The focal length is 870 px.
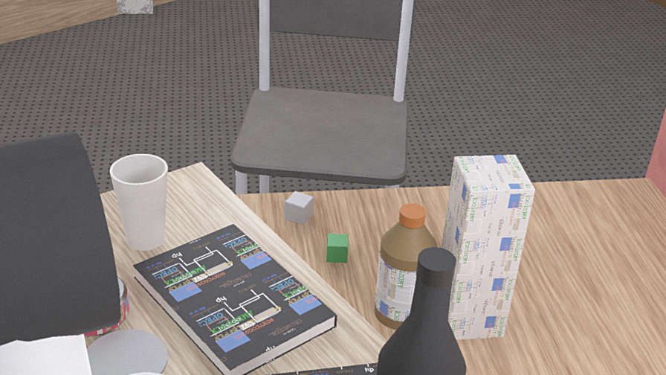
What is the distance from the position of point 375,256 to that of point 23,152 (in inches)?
31.31

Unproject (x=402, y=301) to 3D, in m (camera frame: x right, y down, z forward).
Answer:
(0.082, 0.134, 1.019)

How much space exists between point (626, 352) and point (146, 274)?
0.588 metres

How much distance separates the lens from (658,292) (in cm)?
112.6

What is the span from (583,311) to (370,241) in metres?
0.292

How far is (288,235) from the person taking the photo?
1.190 metres

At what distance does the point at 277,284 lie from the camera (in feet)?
3.511

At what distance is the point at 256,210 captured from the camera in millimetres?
1235

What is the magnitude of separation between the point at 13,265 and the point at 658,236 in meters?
1.044

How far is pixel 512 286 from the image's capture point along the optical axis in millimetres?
998

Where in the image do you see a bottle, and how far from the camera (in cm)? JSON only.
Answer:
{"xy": [401, 265], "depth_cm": 99.0}

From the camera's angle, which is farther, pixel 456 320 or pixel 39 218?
pixel 456 320

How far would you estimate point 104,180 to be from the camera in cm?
285.4

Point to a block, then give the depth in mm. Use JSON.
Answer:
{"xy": [337, 248], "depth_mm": 1132}

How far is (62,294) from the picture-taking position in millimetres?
385

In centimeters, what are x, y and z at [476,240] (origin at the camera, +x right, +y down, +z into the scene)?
(15.7, 5.8, 95.2)

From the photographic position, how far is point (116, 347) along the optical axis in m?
0.992

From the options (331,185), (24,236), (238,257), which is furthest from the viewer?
(331,185)

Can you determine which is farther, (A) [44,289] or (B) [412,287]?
(B) [412,287]

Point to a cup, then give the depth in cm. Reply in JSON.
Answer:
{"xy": [141, 199], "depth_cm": 108.9}

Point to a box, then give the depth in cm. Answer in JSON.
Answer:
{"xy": [485, 240], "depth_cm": 95.4}
